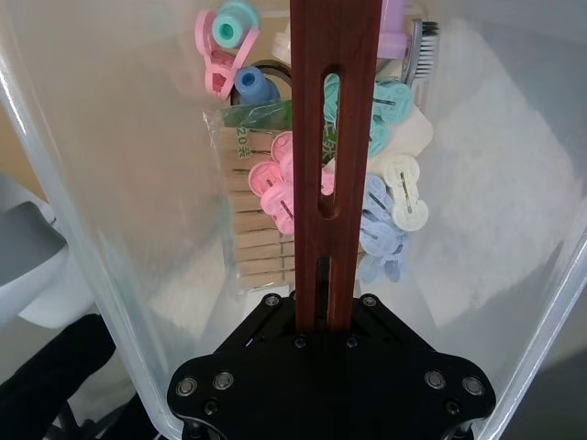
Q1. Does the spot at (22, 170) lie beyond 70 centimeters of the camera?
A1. no

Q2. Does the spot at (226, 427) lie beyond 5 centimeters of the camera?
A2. yes

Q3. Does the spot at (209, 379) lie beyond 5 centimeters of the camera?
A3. yes

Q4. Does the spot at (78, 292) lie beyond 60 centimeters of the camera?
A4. yes

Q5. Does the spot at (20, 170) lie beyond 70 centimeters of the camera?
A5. no

